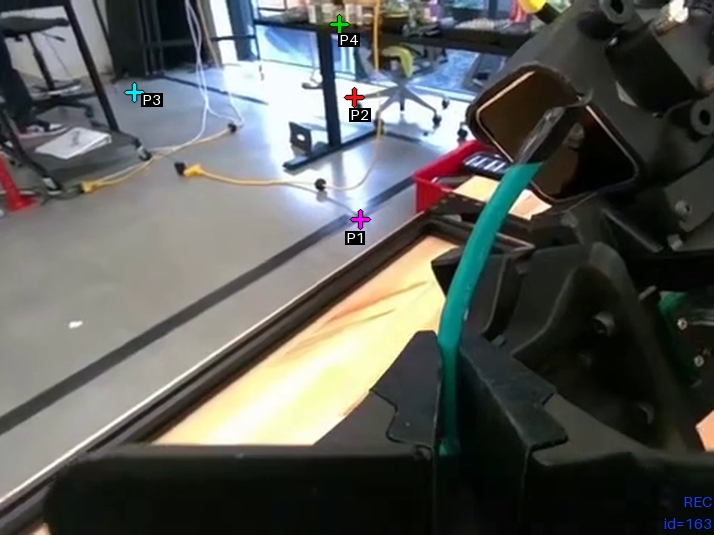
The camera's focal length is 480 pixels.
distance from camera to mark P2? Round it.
3.7 meters.

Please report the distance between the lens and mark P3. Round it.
4.4 meters.

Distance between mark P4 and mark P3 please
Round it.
3.0 meters.

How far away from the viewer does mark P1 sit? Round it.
2.4 meters.

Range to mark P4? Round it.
2.1 meters.

